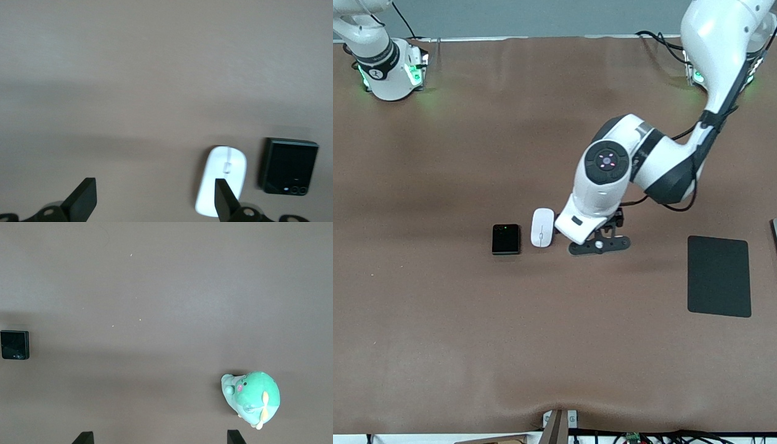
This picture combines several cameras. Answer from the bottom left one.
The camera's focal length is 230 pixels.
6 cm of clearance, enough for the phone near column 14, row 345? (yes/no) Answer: no
